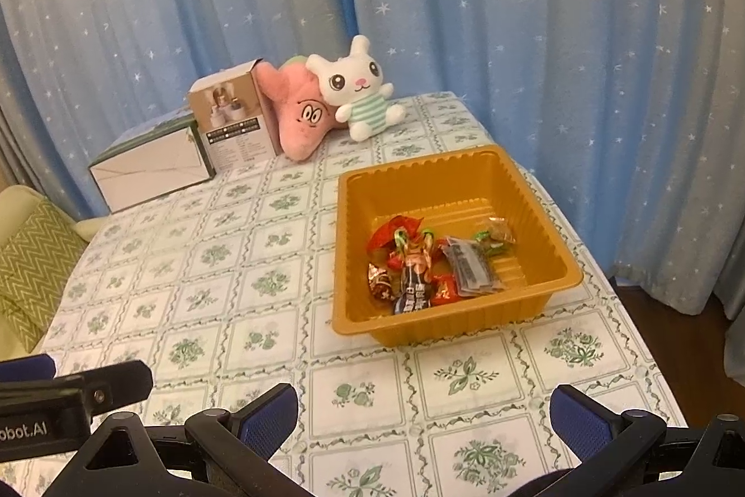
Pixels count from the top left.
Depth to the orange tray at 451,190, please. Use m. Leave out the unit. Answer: 0.537
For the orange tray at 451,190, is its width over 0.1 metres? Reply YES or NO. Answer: YES
